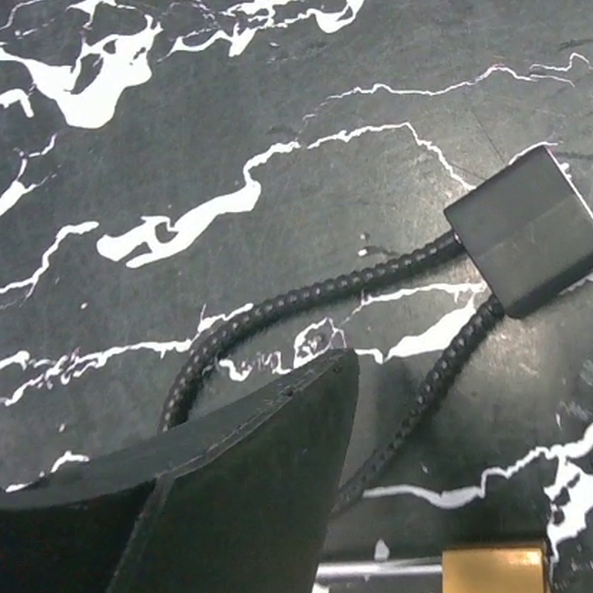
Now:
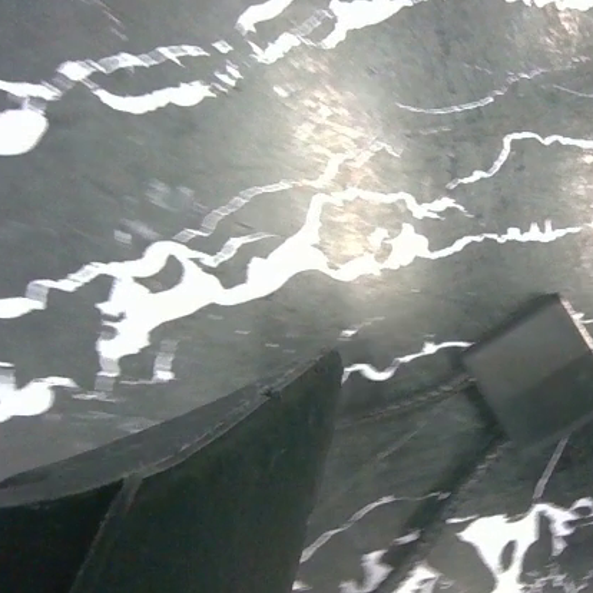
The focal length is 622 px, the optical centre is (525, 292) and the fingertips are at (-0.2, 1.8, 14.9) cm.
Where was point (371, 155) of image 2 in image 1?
out of view
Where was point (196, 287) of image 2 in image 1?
out of view
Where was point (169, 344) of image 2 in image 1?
out of view
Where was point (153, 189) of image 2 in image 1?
[584, 370]
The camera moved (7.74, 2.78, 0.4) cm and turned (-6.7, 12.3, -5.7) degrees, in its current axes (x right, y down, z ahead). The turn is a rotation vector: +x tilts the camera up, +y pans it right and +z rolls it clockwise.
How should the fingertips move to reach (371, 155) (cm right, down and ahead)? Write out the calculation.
In image 1: out of view, so can't triangulate
Depth: about 17.1 cm
Right of the camera = (x - centre x) * depth / focal length = (371 - 525) * 17.1 / 622 = -4.2 cm
Down from the camera = (y - centre y) * depth / focal length = (155 - 292) * 17.1 / 622 = -3.8 cm
From the fingertips = (right, down, depth) - fingertips = (-4.2, -3.8, 17.1) - (-0.2, 1.8, 14.9) = (-4.0, -5.6, 2.2) cm
Between the fingers? no
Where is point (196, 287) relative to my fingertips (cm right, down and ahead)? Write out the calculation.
In image 1: out of view, so can't triangulate
Depth: about 16.7 cm
Right of the camera = (x - centre x) * depth / focal length = (196 - 525) * 16.7 / 622 = -8.8 cm
Down from the camera = (y - centre y) * depth / focal length = (287 - 292) * 16.7 / 622 = -0.1 cm
From the fingertips = (right, down, depth) - fingertips = (-8.8, -0.1, 16.7) - (-0.2, 1.8, 14.9) = (-8.6, -1.9, 1.8) cm
Between the fingers? no
